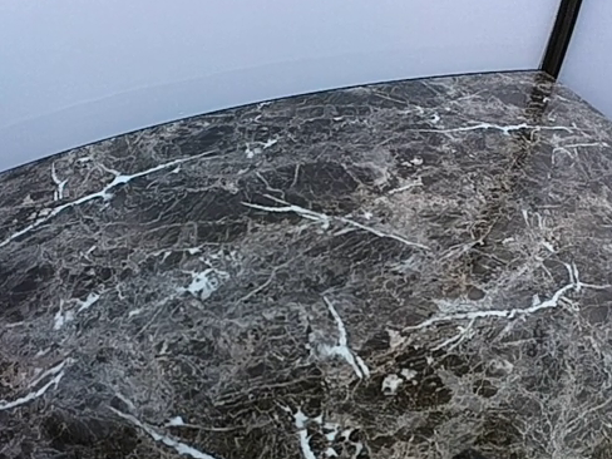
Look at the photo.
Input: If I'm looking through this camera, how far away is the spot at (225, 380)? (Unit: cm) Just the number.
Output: 26.9
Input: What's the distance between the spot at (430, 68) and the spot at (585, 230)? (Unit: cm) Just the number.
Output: 36.1
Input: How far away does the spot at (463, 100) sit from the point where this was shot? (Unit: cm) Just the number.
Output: 56.5
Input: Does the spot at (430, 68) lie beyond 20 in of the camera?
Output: Yes.
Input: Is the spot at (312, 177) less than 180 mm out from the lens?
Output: No.
